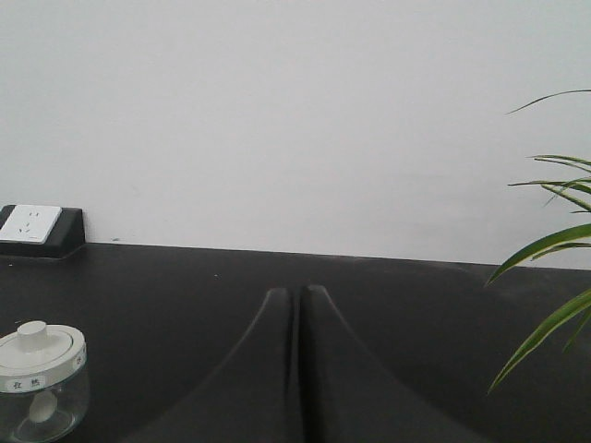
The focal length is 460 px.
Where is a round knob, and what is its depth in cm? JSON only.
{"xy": [33, 337], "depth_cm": 39.6}
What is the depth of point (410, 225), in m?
0.884
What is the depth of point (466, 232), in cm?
89.0
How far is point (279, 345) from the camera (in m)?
0.087
